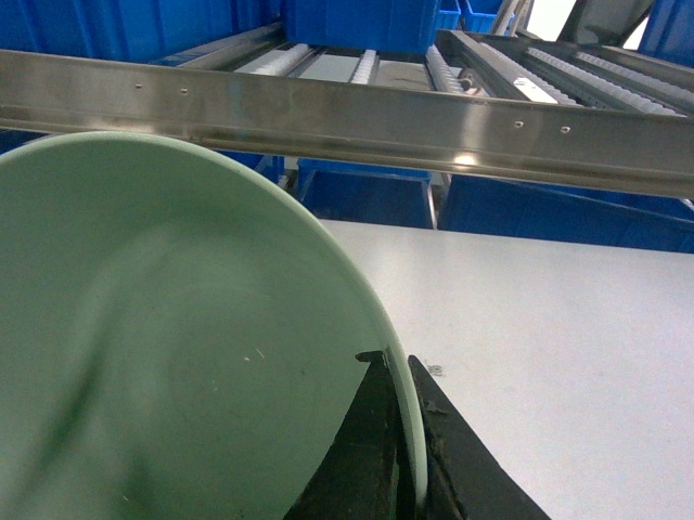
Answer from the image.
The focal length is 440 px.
**Pixel [137, 39] is it farther from camera than the green bowl at [185, 347]? Write 1 for yes and 0 for no.**
1

**Pixel [170, 49] is it farther from camera than pixel [155, 145]? Write 1 for yes and 0 for no.**
1

**Pixel [80, 275] is it farther from camera than pixel [603, 343]? Write 1 for yes and 0 for no.**
0

**Pixel [501, 379] is it farther from camera than pixel [427, 389]? Write 1 for yes and 0 for no.**
1

